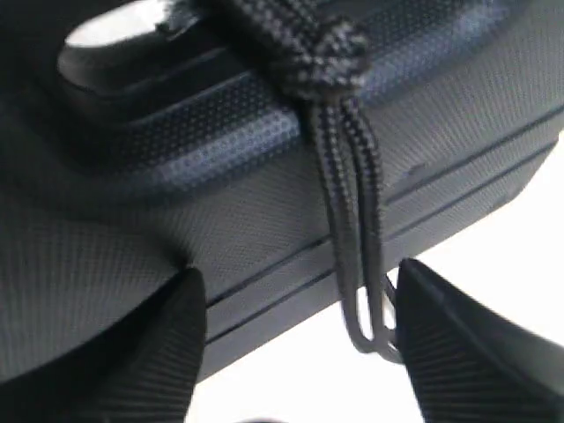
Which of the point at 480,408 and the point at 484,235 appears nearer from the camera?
the point at 480,408

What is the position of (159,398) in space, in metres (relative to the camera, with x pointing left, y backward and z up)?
(0.023, -0.085, -0.040)

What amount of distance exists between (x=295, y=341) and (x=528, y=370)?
0.210 metres

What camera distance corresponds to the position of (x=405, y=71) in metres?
0.093

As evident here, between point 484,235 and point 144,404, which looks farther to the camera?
point 484,235

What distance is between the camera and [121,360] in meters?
0.072

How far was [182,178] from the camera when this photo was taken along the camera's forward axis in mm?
85

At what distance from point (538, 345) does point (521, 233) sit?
0.254 metres

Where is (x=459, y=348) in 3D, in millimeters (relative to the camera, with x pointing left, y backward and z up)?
(-32, -79, -28)

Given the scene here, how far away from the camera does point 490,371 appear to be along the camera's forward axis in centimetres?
6.8

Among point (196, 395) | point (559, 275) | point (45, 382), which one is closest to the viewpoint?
point (45, 382)

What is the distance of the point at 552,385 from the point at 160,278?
8.9 cm

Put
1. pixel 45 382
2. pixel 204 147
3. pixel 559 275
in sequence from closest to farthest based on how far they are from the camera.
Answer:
pixel 45 382
pixel 204 147
pixel 559 275

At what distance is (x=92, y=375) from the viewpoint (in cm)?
6.6

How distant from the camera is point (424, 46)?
92 millimetres

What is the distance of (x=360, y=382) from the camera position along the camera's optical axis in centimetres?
26.8

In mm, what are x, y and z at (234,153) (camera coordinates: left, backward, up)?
(9, -87, 8)

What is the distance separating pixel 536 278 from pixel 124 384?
0.993ft

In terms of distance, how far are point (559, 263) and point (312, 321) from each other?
6.98 inches

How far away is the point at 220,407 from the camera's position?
25.1 centimetres

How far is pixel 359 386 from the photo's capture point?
268 millimetres

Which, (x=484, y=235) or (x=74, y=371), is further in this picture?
(x=484, y=235)
